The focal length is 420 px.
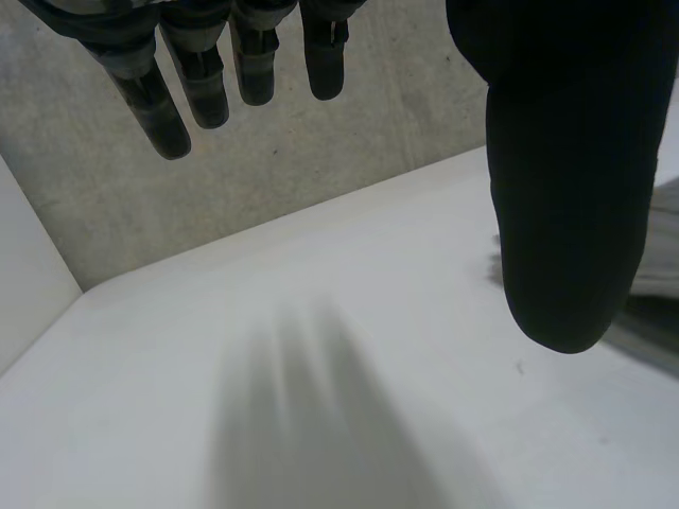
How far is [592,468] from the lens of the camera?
5.95 inches

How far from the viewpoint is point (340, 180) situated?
0.685 meters

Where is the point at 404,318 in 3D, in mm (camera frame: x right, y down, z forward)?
(44, 42, 286)

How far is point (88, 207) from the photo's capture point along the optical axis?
0.620 metres

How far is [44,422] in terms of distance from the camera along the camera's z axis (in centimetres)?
30.6

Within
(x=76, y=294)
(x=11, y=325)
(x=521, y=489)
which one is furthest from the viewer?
(x=76, y=294)

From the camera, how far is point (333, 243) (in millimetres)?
477

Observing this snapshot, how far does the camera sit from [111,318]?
477 millimetres

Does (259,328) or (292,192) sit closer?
(259,328)

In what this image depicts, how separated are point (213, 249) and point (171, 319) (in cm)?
21.7

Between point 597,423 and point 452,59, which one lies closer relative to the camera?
point 597,423

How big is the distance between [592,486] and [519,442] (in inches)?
1.15

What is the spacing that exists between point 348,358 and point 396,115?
0.512 m

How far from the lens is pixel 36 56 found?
55.3 centimetres

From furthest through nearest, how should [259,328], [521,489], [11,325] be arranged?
[11,325], [259,328], [521,489]

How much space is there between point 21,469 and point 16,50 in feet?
1.797

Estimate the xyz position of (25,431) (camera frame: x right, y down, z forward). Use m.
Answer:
(-0.230, 0.127, 0.302)

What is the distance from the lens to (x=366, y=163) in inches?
27.01

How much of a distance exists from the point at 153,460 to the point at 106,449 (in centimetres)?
4.6

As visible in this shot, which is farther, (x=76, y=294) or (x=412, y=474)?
(x=76, y=294)

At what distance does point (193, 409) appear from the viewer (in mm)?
261

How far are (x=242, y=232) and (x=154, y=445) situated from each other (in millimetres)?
450

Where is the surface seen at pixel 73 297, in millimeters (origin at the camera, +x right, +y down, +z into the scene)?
(-388, 58, 601)
